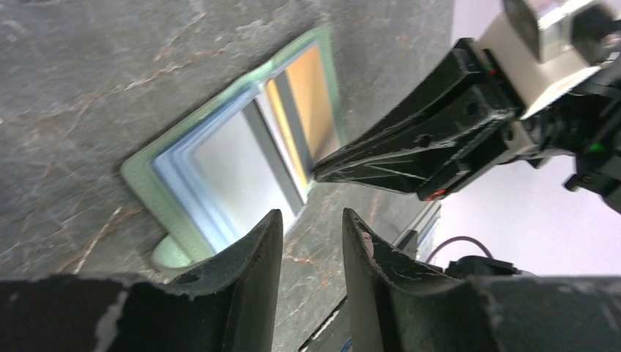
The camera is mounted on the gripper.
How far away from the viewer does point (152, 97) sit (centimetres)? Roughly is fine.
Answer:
~14cm
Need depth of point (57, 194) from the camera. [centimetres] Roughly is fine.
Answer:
~11cm
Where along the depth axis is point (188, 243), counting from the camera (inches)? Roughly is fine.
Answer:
~6in
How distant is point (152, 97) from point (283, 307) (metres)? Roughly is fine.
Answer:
~0.18m
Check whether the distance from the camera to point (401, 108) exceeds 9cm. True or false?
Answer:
True
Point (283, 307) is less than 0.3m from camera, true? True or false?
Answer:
True
